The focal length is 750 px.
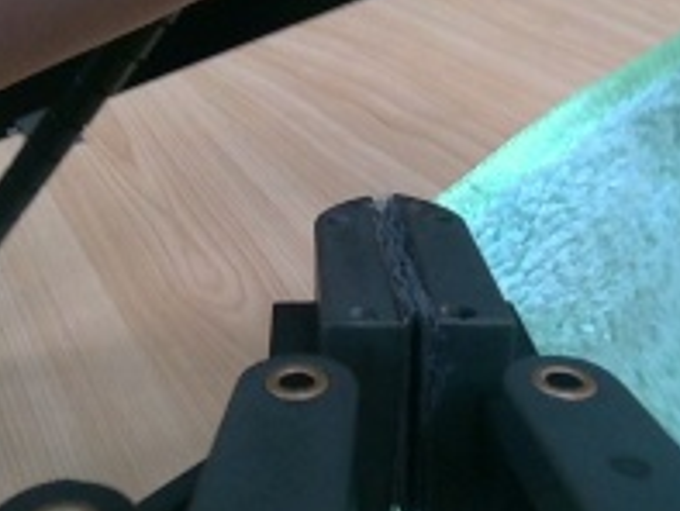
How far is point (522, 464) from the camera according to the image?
0.218 ft

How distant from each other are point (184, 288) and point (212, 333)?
0.089 ft

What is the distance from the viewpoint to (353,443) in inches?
2.54

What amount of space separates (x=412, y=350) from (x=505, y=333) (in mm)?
10

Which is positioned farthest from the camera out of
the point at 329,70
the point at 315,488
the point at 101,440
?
the point at 329,70

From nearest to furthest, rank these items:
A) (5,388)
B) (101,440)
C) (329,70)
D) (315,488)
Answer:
(315,488)
(101,440)
(5,388)
(329,70)

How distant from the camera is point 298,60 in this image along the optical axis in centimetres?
40.5

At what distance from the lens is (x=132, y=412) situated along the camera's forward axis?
24.0 cm

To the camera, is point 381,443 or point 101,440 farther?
point 101,440

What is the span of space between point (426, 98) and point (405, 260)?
279 mm

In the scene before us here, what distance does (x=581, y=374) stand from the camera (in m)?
0.073

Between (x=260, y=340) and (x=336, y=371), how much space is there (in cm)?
18.5

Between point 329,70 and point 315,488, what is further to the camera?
point 329,70

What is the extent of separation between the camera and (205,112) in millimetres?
374

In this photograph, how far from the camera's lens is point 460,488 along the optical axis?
0.268 ft

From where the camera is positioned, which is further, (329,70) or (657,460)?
(329,70)

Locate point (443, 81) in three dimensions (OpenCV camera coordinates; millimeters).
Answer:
(51, -87, 370)

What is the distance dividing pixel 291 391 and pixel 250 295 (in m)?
0.203

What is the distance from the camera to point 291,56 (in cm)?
40.8

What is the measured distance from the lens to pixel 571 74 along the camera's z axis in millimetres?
362

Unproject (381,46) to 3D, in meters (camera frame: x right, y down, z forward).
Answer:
(0.022, -0.114, 0.405)

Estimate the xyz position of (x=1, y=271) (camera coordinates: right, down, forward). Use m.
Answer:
(-0.137, 0.006, 0.300)

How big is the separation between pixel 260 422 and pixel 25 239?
0.913 ft
